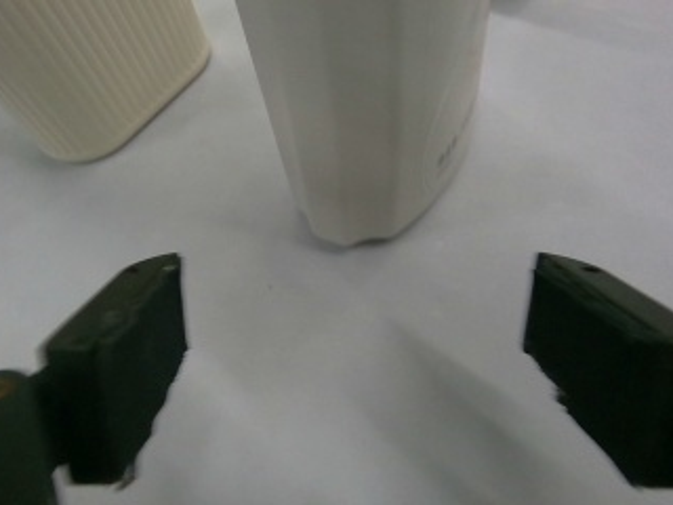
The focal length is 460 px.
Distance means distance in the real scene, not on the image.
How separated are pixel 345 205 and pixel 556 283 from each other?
0.072m

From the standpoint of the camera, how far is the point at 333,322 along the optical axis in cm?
14.9

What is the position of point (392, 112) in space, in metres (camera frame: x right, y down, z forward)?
(0.014, -0.034, 0.113)

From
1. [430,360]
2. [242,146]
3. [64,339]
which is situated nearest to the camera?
[64,339]

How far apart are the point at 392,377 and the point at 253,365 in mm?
44

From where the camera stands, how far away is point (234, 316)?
154mm

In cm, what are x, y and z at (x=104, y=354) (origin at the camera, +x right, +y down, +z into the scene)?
(-3.2, 1.4, 6.2)

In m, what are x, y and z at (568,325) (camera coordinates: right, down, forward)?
(0.040, 0.012, 0.080)

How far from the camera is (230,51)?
22.9cm

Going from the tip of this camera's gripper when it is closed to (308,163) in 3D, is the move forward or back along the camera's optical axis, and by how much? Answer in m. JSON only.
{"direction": "forward", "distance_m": 0.018}

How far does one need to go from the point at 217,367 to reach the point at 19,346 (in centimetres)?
7.7

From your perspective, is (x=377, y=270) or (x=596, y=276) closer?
(x=596, y=276)

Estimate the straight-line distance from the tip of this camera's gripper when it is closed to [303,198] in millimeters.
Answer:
45

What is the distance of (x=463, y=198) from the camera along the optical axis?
0.167m

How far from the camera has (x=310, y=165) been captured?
131mm

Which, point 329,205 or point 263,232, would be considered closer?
point 329,205

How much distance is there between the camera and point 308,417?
0.443 feet

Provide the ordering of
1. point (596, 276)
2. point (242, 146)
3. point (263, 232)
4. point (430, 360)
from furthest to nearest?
1. point (242, 146)
2. point (263, 232)
3. point (430, 360)
4. point (596, 276)

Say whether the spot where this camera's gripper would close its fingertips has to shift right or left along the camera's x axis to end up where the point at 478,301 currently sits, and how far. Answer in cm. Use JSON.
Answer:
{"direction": "right", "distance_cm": 4.1}

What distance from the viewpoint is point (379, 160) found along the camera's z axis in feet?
0.417

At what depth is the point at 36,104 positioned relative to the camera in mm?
173

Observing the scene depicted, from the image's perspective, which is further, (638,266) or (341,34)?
(638,266)

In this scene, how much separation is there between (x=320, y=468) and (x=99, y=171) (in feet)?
0.514

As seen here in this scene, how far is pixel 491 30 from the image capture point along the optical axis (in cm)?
21.1

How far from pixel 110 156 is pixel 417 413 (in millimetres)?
169

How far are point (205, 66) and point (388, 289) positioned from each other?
0.502ft

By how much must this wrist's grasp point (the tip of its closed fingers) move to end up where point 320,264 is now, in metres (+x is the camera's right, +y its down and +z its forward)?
(-0.009, -0.002, 0.048)
